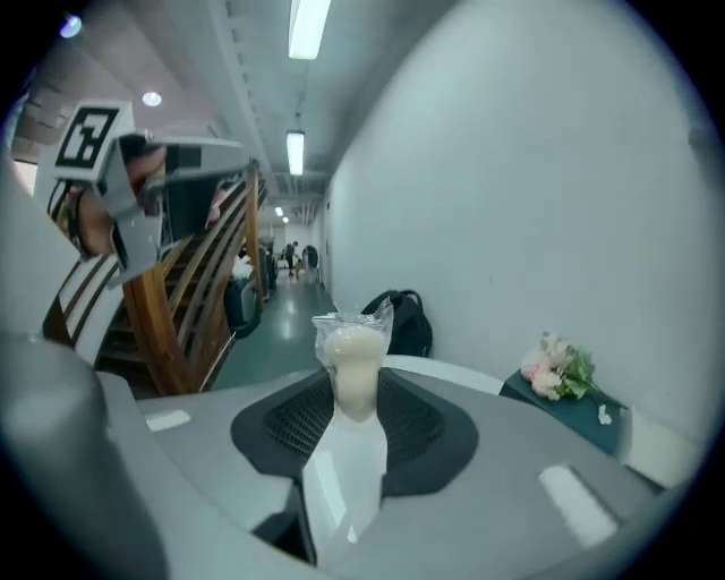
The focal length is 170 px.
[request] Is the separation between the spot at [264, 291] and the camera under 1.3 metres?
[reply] nope
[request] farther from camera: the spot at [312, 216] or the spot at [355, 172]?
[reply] spot at [312, 216]
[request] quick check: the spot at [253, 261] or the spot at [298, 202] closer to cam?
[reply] spot at [253, 261]
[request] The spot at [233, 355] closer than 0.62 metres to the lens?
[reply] nope
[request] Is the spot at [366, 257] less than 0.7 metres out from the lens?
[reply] nope
